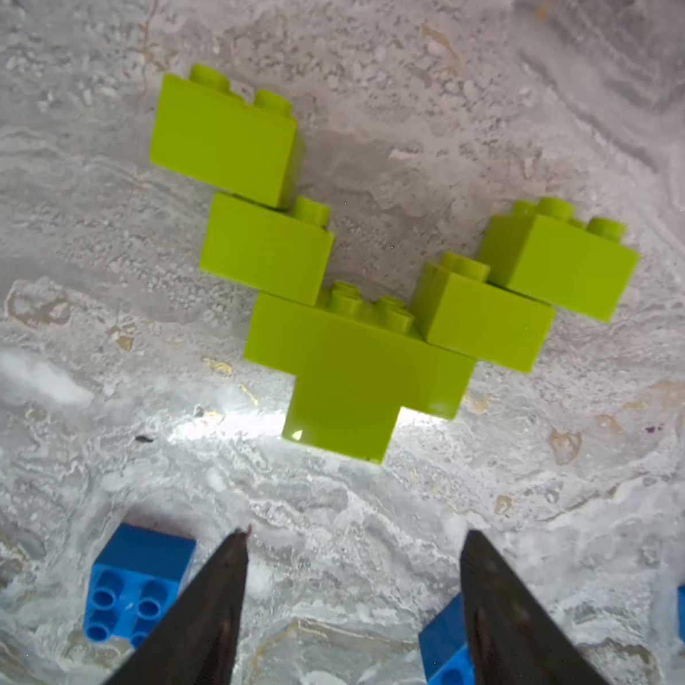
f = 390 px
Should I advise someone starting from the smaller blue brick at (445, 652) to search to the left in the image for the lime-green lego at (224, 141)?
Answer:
yes
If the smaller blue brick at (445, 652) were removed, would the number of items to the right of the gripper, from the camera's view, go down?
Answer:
yes
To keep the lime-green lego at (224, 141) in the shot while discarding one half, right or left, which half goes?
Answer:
right
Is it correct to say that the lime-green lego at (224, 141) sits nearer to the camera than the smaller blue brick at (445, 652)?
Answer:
yes
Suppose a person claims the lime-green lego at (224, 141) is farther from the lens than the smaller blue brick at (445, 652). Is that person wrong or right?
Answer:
wrong
